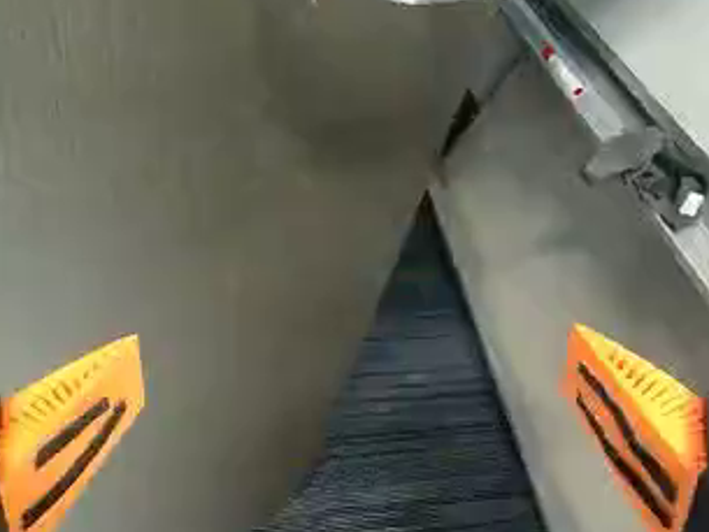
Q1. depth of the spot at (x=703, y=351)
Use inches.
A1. I'd estimate 32.2 in.

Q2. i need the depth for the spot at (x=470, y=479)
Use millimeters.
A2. It's about 1121 mm away.

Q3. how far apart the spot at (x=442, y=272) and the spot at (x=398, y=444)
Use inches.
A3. My estimate is 18.8 in.

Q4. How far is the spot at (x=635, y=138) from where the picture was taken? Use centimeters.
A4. The depth is 66.6 cm.

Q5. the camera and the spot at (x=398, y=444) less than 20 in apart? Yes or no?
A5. No.

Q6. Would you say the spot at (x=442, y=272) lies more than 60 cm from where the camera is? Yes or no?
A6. Yes.

